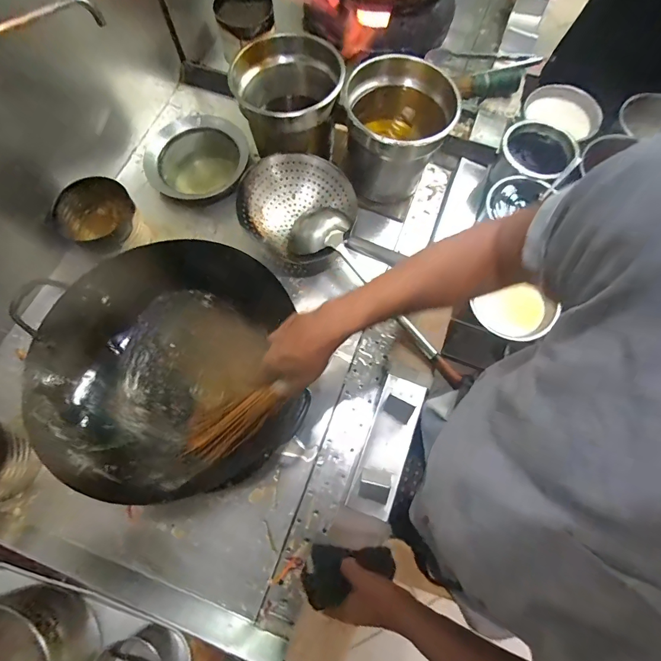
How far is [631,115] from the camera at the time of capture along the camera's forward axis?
85.8cm

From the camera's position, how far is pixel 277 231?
2.719ft

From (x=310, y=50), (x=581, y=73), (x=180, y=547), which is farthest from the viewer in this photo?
(x=581, y=73)

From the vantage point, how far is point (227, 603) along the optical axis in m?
0.658

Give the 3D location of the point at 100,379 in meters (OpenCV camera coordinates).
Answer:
(-0.404, 0.087, 0.654)

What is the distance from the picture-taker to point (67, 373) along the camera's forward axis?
630mm

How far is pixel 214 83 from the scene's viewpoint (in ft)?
3.347

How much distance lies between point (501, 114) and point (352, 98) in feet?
1.386

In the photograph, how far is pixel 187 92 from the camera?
100.4 centimetres

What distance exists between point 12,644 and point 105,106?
1.079 meters

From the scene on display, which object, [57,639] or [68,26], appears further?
[68,26]

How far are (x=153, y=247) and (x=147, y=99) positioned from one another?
519mm

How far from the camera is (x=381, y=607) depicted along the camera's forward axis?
0.492 metres

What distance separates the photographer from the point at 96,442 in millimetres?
597

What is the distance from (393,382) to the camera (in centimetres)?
73.0

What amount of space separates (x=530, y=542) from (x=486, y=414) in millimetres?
124

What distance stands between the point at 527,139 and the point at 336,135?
1.422 feet

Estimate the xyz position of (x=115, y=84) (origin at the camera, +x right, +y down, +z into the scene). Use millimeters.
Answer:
(-514, -588, 891)

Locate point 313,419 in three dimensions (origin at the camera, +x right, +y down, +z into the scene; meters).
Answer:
(-0.034, 0.178, 0.747)

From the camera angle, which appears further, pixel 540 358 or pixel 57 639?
pixel 57 639

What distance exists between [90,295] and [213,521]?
18.40 inches

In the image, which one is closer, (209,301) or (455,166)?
(209,301)

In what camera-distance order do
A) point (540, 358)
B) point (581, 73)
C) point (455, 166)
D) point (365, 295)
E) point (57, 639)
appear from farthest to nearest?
point (581, 73) → point (455, 166) → point (57, 639) → point (365, 295) → point (540, 358)
